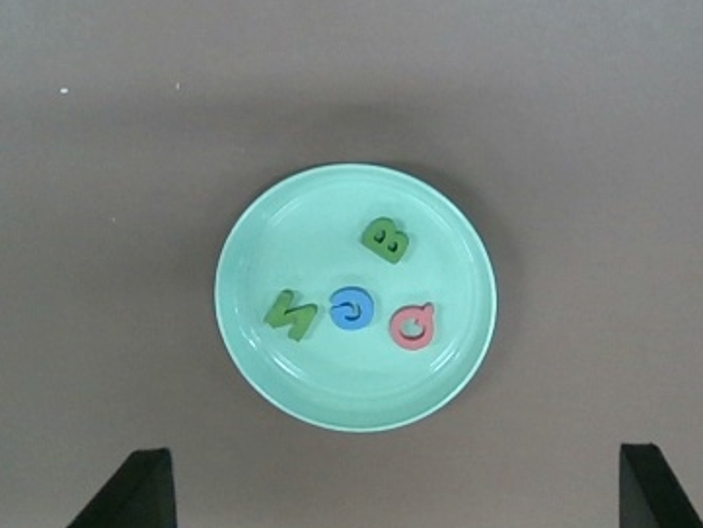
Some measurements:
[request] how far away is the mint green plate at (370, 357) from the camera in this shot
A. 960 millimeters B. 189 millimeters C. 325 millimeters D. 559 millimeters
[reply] D
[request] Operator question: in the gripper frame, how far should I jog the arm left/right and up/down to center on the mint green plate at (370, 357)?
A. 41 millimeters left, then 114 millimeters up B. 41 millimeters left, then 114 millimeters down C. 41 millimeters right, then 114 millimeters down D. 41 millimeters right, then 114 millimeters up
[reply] B
